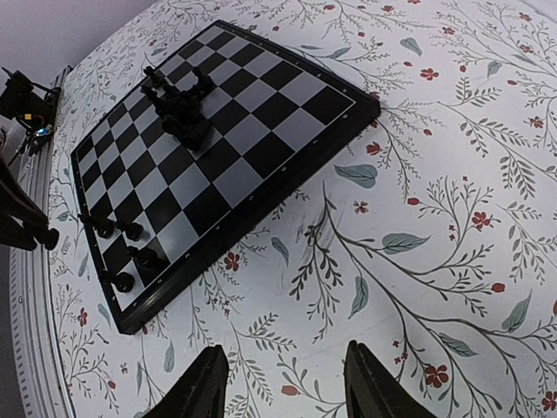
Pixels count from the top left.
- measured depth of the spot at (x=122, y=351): 21.7 centimeters
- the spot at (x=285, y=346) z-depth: 18.2 centimeters
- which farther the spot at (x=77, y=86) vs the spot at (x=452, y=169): the spot at (x=77, y=86)
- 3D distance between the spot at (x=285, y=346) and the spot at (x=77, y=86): 62.4 centimeters
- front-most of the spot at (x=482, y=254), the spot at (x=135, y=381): the spot at (x=482, y=254)
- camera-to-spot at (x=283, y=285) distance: 19.9 centimeters
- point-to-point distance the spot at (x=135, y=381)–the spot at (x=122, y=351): 3.1 centimeters
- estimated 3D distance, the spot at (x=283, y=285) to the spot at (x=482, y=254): 13.8 centimeters
